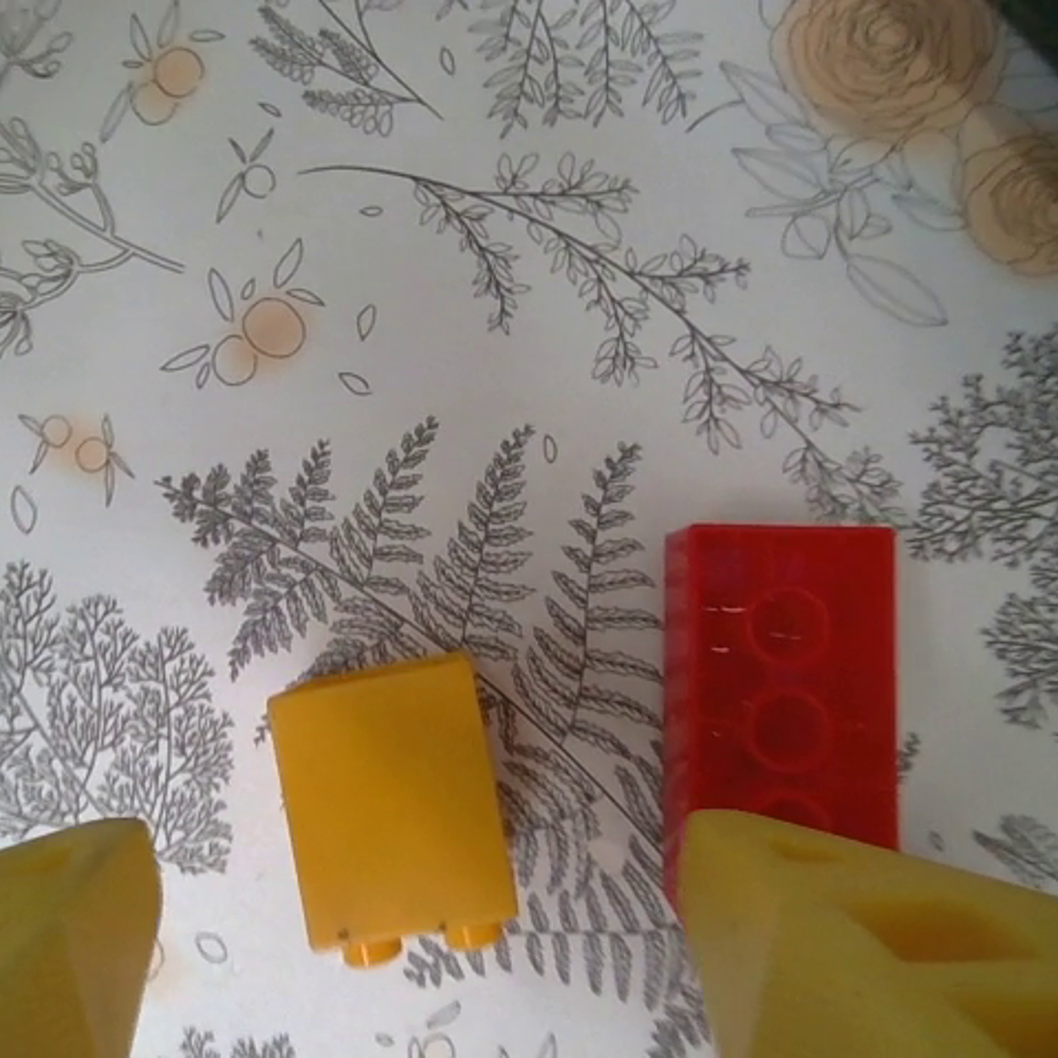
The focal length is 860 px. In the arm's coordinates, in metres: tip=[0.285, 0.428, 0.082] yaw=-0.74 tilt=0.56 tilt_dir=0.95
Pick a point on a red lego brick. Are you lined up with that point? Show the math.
Red lego brick: pixel (779, 640)
Where the gripper would land: (436, 796)
Offset right in the picture ≈ 0.055 m
Offset up in the picture ≈ 0.022 m
Picture right, in the arm's axes = (cos(yaw), sin(yaw)) = (cos(-0.74), sin(-0.74)) = (0.738, -0.674)
Picture up, in the arm's axes = (-sin(yaw), cos(yaw)) = (0.674, 0.738)
Move = offset right × picture right + offset up × picture up = 0.055 × (0.738, -0.674) + 0.022 × (0.674, 0.738) = (0.055, -0.021) m
Target = tip + move = (0.285, 0.428) + (0.055, -0.021) = (0.340, 0.407) m
Length of the move = √(0.055² + (-0.021)²) = 0.059 m
Lined up (within 0.02 m)? 0.059 ≥ 0.02, so no
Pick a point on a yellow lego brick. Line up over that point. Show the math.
Yellow lego brick: pixel (382, 748)
Where the gripper would land: (436, 796)
Offset right in the picture ≈ -0.007 m
Offset up in the picture ≈ 0.007 m
Picture right, in the arm's axes = (cos(yaw), sin(yaw)) = (cos(-0.74), sin(-0.74)) = (0.738, -0.674)
Picture up, in the arm's axes = (-sin(yaw), cos(yaw)) = (0.674, 0.738)
Move = offset right × picture right + offset up × picture up = -0.007 × (0.738, -0.674) + 0.007 × (0.674, 0.738) = (0.000, 0.010) m
Target = tip + move = (0.285, 0.428) + (0.000, 0.010) = (0.285, 0.438) m
Length of the move = √(0.000² + 0.010²) = 0.010 m
Lined up to begin with (within 0.02 m)? 0.010 < 0.02, so yes
